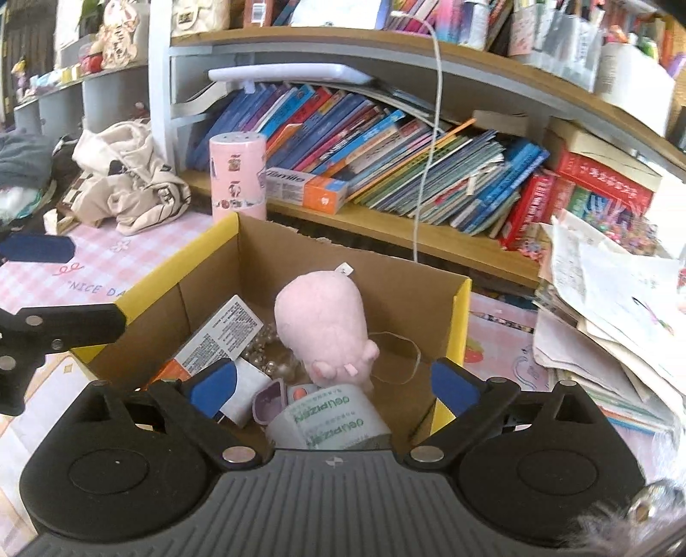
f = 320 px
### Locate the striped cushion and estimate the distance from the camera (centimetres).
I can't find the striped cushion in this picture.

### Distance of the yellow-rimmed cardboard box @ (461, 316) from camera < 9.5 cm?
no

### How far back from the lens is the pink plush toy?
approximately 24.3 cm

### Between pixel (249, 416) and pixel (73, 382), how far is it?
approximately 21.0 cm

